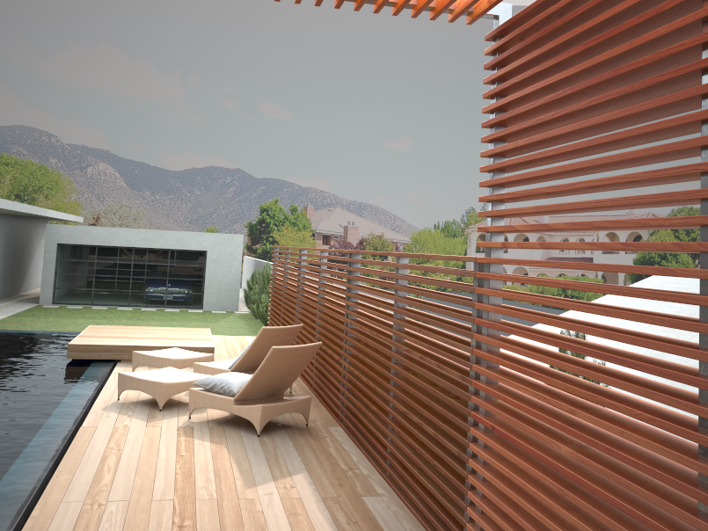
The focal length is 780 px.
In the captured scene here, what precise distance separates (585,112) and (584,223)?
508 millimetres

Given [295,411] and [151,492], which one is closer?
[151,492]

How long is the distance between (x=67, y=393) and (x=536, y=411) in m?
6.66

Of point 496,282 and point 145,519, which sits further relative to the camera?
point 145,519

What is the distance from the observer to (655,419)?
2.72m

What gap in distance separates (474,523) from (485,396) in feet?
2.32

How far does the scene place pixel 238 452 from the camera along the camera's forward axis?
6.78 metres

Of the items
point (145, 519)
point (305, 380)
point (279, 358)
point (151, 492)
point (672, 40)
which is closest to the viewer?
point (672, 40)

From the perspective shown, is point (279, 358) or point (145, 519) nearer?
point (145, 519)

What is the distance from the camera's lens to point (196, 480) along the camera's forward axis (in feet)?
19.5

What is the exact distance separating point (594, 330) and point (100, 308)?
25.8 m

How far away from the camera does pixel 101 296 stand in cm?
2783

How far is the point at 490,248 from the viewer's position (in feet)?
14.2

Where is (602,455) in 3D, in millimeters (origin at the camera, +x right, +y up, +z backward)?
(1005, -762, -3230)

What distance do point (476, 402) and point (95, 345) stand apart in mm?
7993

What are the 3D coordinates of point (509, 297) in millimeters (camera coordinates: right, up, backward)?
(785, -159, -3951)

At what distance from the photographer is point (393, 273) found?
20.6 ft

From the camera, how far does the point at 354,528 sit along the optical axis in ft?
16.8

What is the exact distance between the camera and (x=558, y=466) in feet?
11.2

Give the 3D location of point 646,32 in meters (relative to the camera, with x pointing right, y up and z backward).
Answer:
(1.15, 0.91, -2.94)

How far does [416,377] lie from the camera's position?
5.52m

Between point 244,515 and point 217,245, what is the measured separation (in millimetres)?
23718

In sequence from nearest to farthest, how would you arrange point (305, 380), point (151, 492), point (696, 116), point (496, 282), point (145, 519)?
point (696, 116)
point (496, 282)
point (145, 519)
point (151, 492)
point (305, 380)
